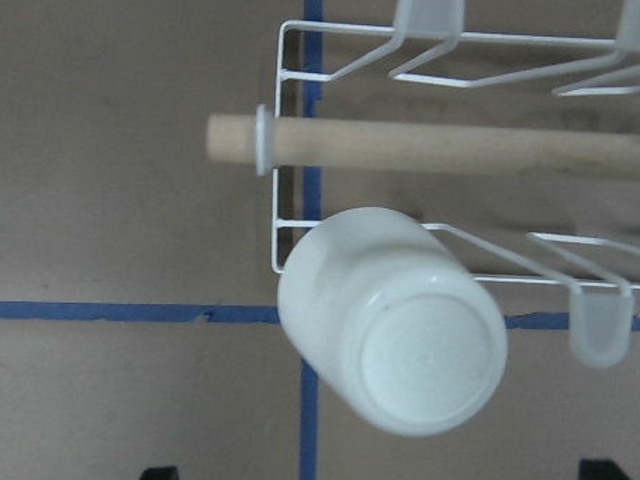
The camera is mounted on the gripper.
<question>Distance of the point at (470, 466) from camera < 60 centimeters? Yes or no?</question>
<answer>yes</answer>
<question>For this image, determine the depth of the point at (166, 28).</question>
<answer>34.4 centimeters</answer>
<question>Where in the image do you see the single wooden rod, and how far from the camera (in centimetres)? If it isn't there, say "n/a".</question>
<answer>(507, 147), 18.2 centimeters</answer>
